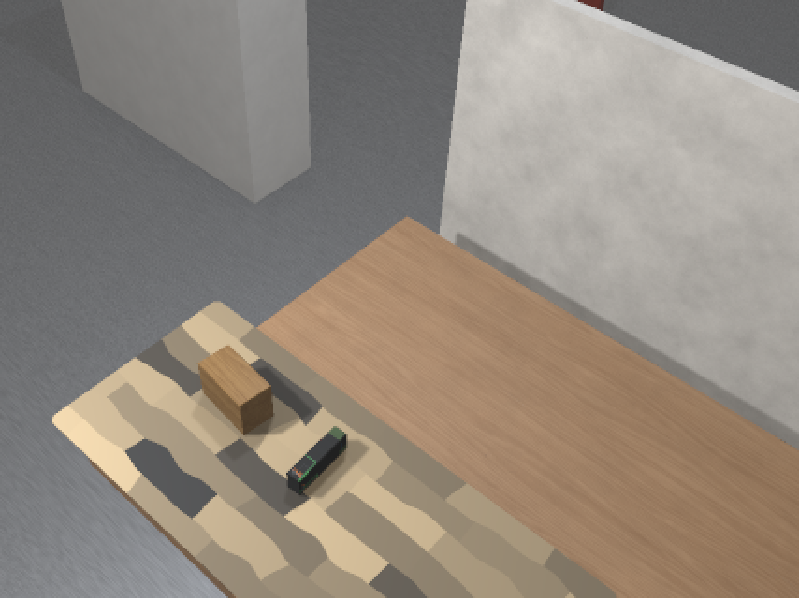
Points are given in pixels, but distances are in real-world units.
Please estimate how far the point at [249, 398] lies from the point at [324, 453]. 0.106 m
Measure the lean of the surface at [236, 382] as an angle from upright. 90°
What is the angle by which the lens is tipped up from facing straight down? 44°
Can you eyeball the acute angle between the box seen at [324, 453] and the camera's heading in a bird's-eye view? 34°
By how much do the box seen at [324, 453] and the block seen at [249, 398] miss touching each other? 0.079 m
